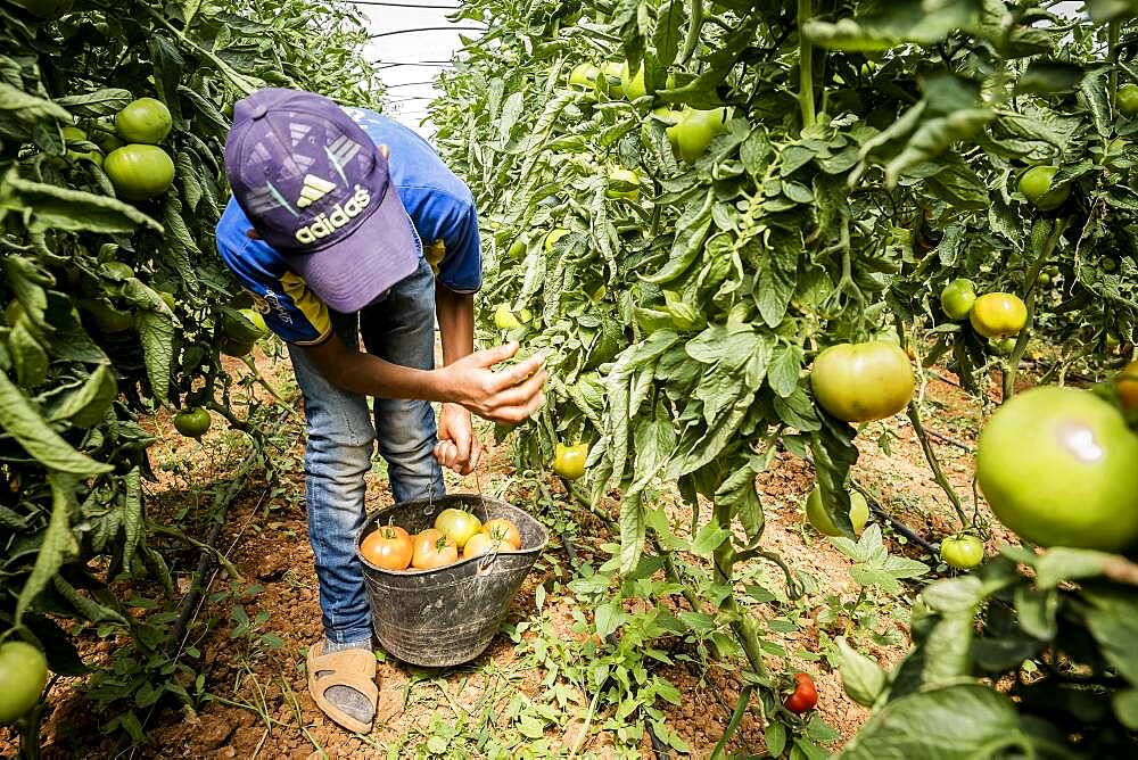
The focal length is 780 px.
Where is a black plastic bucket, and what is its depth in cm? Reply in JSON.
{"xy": [452, 589], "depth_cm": 127.9}
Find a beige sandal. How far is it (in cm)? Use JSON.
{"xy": [341, 676], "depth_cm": 133.6}
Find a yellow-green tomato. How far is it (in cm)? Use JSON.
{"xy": [863, 380], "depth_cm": 69.4}
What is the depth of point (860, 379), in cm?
69.4
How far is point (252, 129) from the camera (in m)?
1.02
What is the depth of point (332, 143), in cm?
103.9
